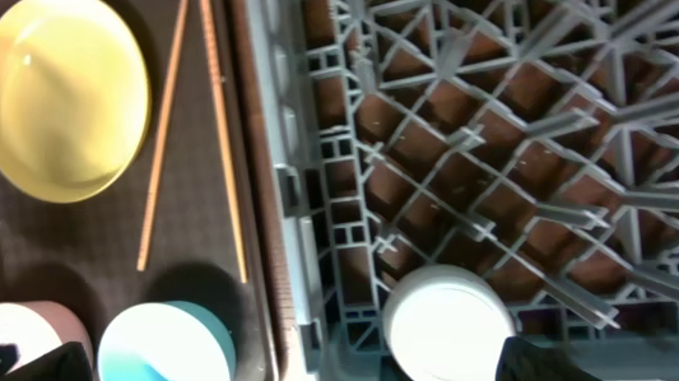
If this photo were rotated 180 degrees, would the yellow plate at (x=61, y=75) end up left of centre?
No.
A vertical line starts at the photo's centre and slides sideways. To reach a side edge without ever crossing the brown serving tray at (x=61, y=247), which way should it slide, right or left?
Right.
